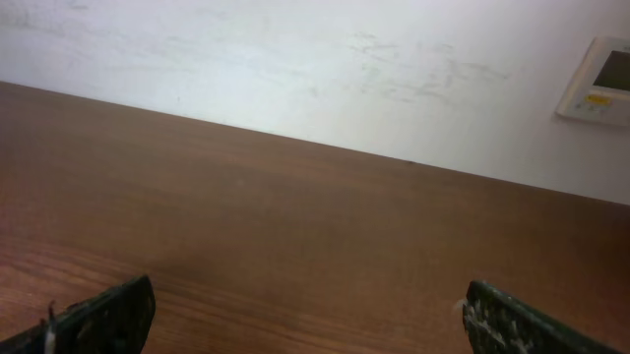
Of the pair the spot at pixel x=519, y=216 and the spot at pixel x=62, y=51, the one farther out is the spot at pixel x=62, y=51.
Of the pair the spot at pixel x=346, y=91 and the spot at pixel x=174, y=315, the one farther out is the spot at pixel x=346, y=91.
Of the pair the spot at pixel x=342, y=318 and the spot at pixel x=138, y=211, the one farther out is the spot at pixel x=138, y=211.
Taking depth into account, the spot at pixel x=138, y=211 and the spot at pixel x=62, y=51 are 18.6 in apart.
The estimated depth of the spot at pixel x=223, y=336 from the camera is 10.2 in.
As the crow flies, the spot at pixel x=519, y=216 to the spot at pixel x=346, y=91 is 13.9 in.
